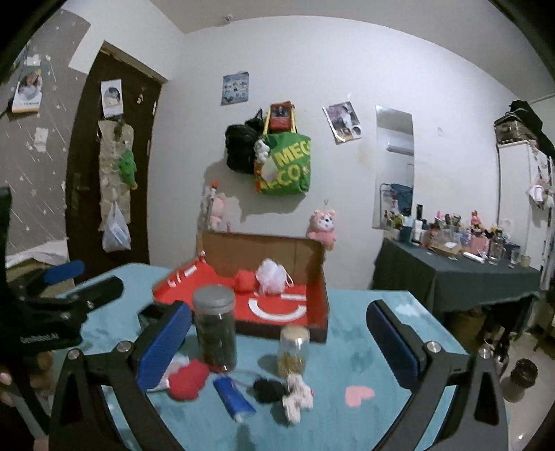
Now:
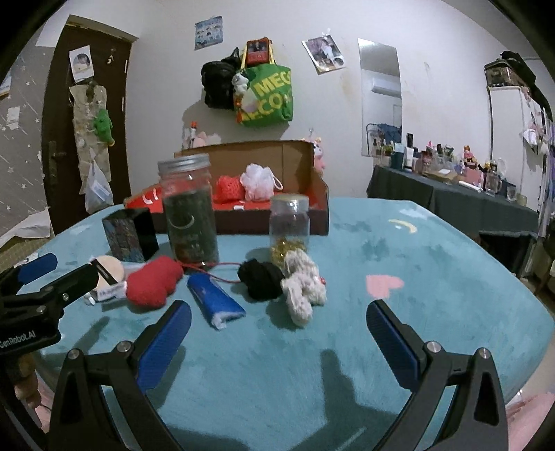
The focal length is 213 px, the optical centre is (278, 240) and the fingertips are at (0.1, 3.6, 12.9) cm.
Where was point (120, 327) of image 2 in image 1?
[164, 410]
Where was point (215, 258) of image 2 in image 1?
[234, 363]
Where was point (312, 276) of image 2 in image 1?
[304, 396]
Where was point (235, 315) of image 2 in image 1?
[249, 414]
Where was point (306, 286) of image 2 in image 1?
[299, 401]
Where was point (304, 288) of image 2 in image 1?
[297, 403]
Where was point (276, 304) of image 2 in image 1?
[277, 407]
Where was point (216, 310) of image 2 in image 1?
[237, 410]
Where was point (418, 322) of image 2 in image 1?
[377, 426]
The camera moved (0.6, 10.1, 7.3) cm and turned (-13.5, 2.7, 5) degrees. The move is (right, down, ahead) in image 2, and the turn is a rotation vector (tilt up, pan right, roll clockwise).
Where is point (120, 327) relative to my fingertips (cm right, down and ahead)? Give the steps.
Same point in image 1: (164, 410)
Lens distortion: significant, but it mostly cancels in the depth
Corrected for the turn = (164, 410) rotated by (13.5, -2.7, -5) degrees = (180, 351)
Parallax in x = 180 − 120 = 60 px
Pixels from centre = 180 − 278 = -98 px
Depth = (focal length × move right − pixels from centre × move ahead) / parallax = (213 × 0.6 − (-98) × 7.3) / 60 = (127.8 − (-715.4)) / 60 = 843.2 / 60 = 14.1 cm
Right of the camera ≈ -14.2 cm
Down from the camera ≈ 7.8 cm
From the fingertips = (right, down, depth) − fingertips = (-14.2, 7.8, 14.1) − (0.1, 3.6, 12.9) = (-14.3, 4.2, 1.2) cm
Is that point where the fingertips would close? no
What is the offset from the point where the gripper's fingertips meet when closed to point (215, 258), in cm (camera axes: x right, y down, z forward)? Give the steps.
Same point in image 1: (234, 363)
Lens distortion: too large to triangulate
Estimated depth ≈ 24.0 cm
Right of the camera = (x − centre x) × depth / focal length = (215 − 278) × 24.0 / 213 = -7.1 cm
Down from the camera = (y − centre y) × depth / focal length = (258 − 240) × 24.0 / 213 = 2.0 cm
From the fingertips = (right, down, depth) − fingertips = (-7.1, 2.0, 24.0) − (0.1, 3.6, 12.9) = (-7.2, -1.6, 11.1) cm
Is that point where the fingertips would close? no
